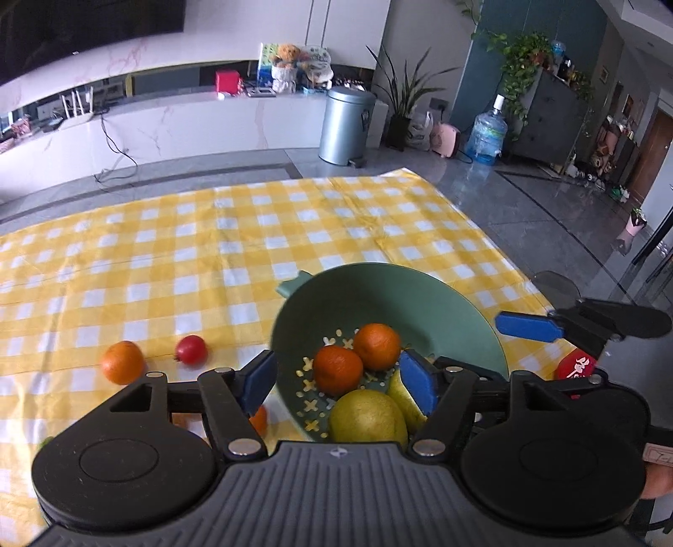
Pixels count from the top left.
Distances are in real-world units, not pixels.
Question: How far apart, point to point, are pixel column 198, row 120 and pixel column 519, row 176?
Answer: 94.1 inches

Question: How do pixel column 198, row 120 and pixel column 364, row 345 compare, which is closer to the camera?
Answer: pixel column 364, row 345

Question: How far is pixel column 211, row 278 to pixel column 102, row 137?
Answer: 57.8 inches

Question: Report the depth value at pixel column 406, row 22.
Answer: 58.9 inches

Question: What is the distance between the camera and pixel column 161, row 290?
Answer: 13.0 inches

Question: Has pixel column 211, row 278 got more than 20 inches of space between it and the camera? True or false?
Answer: false

